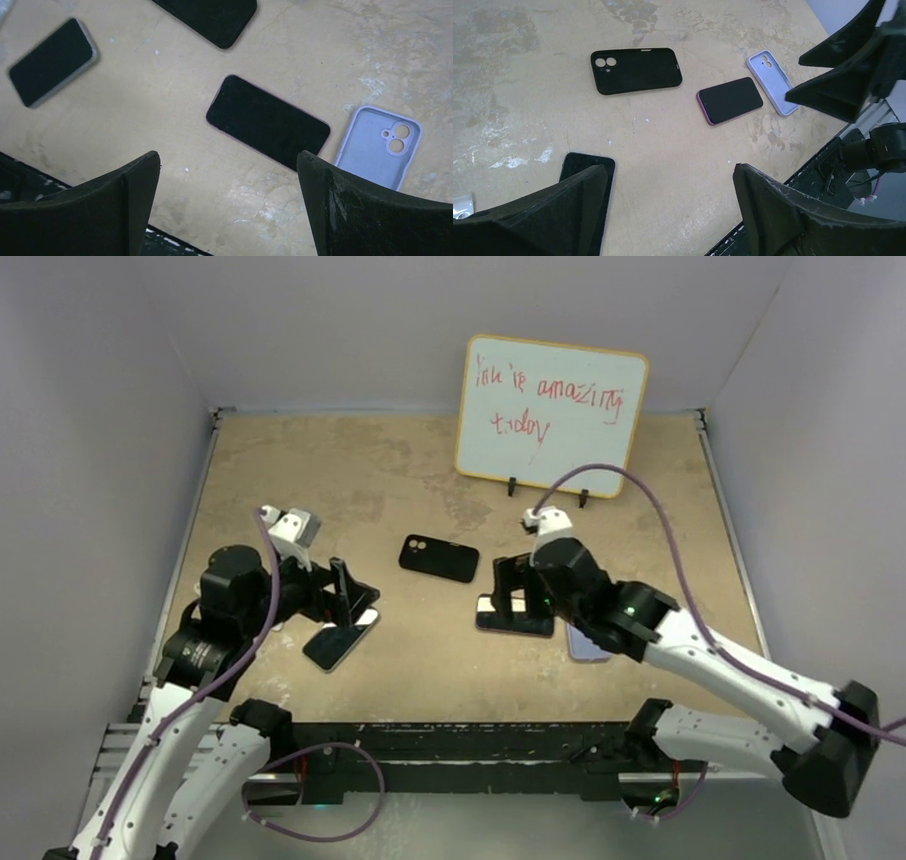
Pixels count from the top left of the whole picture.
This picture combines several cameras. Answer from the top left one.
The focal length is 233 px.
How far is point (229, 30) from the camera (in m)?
0.29
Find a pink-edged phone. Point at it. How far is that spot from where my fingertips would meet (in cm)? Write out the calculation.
Where the fingertips would meet: at (228, 155), depth: about 15.0 cm
Pink-edged phone: at (267, 121), depth: about 28.8 cm
Forward = object depth - fingertip depth = 28.8 - 15.0 = 13.8 cm
Right of the fingertips: about 4.7 cm
Down from the fingertips: about -2.8 cm
Straight-line distance = sqrt(forward^2 + right^2 + down^2) = sqrt(13.8^2 + 4.7^2 + (-2.8)^2) = 14.8 cm
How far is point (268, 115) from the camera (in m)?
0.29
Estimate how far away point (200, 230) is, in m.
0.32
